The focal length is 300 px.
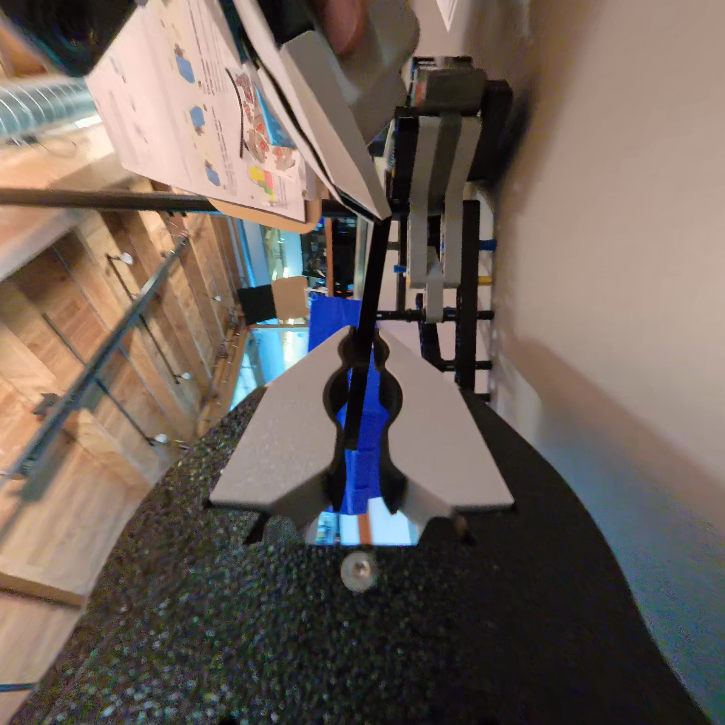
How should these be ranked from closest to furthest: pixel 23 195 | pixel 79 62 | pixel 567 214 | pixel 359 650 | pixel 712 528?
1. pixel 359 650
2. pixel 712 528
3. pixel 567 214
4. pixel 79 62
5. pixel 23 195

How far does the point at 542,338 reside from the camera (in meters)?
0.111

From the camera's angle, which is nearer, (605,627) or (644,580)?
(605,627)

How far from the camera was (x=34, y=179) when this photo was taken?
2228 mm

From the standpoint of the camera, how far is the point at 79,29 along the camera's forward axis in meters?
0.133

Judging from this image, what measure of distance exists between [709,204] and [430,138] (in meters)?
0.092

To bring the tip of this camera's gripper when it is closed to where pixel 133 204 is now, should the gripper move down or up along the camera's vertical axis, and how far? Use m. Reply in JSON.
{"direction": "up", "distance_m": 0.417}

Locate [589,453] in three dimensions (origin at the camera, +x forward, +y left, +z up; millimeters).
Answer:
(92, -69, -27)

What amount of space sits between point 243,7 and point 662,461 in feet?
0.649

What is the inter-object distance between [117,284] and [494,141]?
5038 mm

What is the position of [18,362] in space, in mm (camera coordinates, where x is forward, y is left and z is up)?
(2455, 2775, -2)

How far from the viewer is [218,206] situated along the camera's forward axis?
1.828 feet

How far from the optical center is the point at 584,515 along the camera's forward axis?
0.204ft

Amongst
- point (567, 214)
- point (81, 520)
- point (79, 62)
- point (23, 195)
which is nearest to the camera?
point (567, 214)

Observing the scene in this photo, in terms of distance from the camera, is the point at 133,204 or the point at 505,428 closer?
the point at 505,428

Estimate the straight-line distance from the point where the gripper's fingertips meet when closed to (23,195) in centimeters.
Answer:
116.5

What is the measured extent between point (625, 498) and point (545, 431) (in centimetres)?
3.2

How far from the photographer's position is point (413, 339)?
10.92 inches

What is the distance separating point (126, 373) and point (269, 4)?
5.005 m

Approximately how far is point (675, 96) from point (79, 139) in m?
4.101

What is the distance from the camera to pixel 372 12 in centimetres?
11.6

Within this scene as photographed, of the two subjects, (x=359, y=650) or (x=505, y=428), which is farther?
(x=505, y=428)

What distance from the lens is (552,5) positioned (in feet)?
0.333

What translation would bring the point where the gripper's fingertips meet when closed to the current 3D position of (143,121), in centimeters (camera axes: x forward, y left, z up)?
(35.5, 36.5, 38.7)

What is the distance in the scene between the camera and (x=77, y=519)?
3229 mm

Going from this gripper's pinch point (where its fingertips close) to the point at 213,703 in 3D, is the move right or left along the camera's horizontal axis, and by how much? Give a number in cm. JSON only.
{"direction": "left", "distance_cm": 1.9}

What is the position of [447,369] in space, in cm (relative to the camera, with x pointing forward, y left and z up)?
(14.5, -4.0, -0.3)
